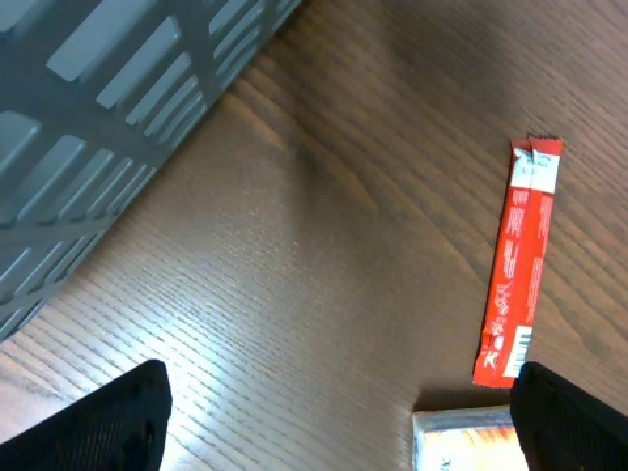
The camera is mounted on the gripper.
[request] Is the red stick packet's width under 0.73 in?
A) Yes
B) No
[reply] B
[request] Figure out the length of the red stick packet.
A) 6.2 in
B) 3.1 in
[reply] A
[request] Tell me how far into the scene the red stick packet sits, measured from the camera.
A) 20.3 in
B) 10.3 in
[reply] B
